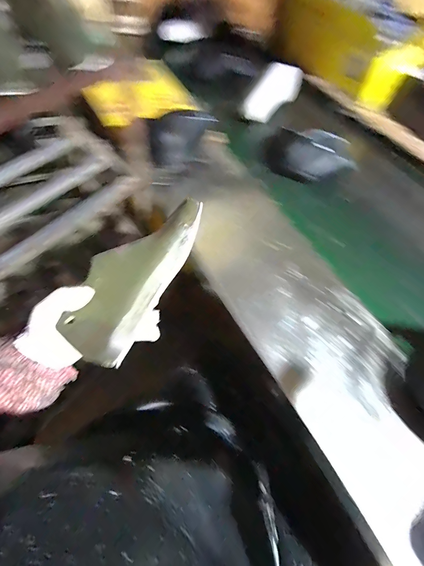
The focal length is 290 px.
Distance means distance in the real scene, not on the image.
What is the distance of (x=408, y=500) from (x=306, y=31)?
126.6 centimetres

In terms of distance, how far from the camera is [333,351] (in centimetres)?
46.4

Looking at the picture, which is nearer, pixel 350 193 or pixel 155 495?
pixel 155 495

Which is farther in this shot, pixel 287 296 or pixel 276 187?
pixel 276 187

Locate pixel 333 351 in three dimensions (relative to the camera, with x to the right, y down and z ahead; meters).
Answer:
(0.196, 0.110, 0.464)

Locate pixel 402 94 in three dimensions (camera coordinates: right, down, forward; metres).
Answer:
(0.521, -0.515, 0.784)

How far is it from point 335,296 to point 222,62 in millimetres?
1066

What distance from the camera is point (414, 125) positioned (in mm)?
798

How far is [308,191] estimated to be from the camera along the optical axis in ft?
2.37

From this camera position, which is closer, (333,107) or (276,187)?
(276,187)

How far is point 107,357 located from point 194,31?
122.5cm

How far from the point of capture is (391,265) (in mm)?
686

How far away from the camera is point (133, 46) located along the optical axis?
0.86 metres

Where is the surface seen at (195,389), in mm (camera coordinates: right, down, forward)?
(-34, 213, 578)

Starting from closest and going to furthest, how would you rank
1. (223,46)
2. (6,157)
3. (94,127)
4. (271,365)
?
(271,365), (6,157), (94,127), (223,46)

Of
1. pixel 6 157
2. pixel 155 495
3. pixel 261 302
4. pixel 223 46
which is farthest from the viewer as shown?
pixel 223 46

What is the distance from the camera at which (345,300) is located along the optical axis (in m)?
0.51

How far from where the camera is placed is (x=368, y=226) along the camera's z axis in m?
0.70

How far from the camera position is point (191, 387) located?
22.66 inches

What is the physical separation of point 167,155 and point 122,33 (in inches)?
17.20

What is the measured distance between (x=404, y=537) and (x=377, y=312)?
44.8cm

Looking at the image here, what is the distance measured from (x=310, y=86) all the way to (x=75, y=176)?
0.78 meters

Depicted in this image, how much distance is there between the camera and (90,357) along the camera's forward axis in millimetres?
324
